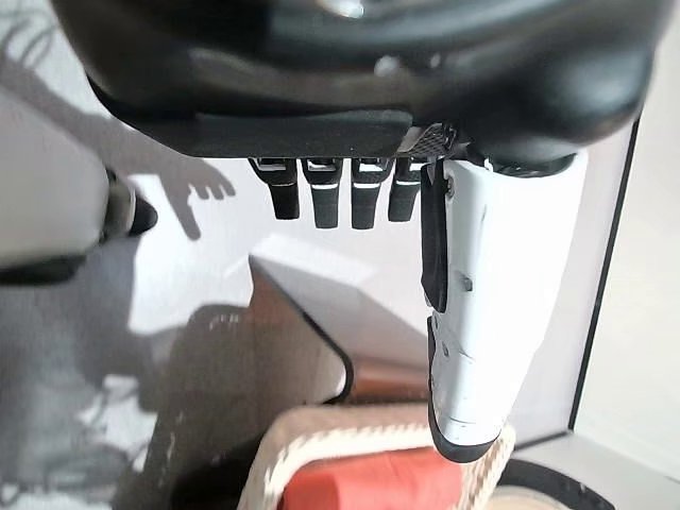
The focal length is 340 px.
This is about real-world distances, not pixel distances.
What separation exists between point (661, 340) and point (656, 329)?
0.149 feet

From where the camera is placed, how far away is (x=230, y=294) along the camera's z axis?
0.58 m

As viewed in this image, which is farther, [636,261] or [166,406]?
[636,261]

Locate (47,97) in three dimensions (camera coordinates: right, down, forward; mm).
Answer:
(-372, -191, 421)

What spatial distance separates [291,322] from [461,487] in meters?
0.38

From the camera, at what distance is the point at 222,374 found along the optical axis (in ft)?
1.91

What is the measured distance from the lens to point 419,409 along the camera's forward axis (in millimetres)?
340

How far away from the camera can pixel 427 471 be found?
34.9 cm

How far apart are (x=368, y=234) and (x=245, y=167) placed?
0.29 meters

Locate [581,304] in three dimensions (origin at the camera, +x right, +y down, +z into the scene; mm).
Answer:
(1012, 230, 1480)

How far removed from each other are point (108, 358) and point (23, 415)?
10.6 centimetres

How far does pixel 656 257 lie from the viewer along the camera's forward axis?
56.66 inches

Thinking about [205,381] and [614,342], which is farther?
[614,342]

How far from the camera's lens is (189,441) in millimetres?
557

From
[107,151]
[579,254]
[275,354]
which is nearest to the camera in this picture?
[107,151]

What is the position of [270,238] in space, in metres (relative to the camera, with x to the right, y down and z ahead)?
(-0.140, -0.023, 0.613)

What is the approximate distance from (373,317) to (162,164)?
387 millimetres

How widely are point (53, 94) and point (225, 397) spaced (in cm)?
50.1

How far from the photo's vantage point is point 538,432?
1.36 meters

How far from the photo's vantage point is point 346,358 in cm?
32.8

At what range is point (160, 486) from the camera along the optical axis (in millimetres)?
536

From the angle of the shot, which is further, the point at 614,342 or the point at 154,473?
the point at 614,342

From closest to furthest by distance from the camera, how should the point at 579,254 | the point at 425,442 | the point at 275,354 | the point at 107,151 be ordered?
the point at 425,442
the point at 107,151
the point at 275,354
the point at 579,254
